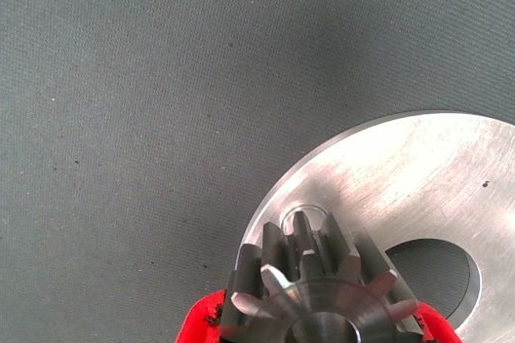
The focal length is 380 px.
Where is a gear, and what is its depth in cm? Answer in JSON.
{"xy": [322, 332], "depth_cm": 7.6}
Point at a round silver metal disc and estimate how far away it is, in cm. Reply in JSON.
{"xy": [469, 181], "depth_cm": 12.7}
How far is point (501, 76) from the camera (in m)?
0.122
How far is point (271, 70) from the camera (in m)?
0.116
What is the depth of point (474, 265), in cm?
14.3
